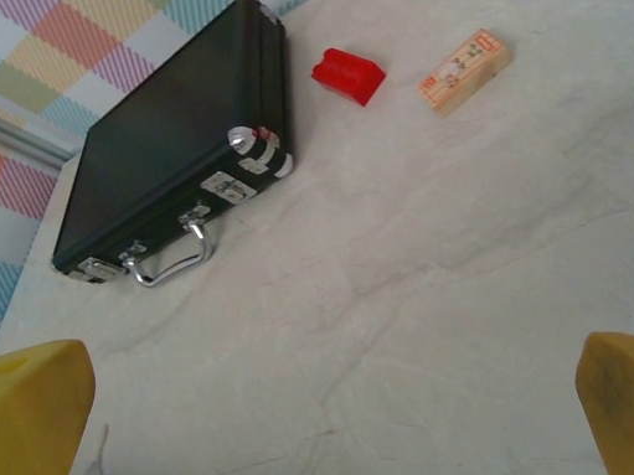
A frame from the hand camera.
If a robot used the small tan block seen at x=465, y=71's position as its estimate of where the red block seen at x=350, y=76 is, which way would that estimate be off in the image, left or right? right
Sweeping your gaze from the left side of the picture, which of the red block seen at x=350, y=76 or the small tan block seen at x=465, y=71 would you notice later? the small tan block
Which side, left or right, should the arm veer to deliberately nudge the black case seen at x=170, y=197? left
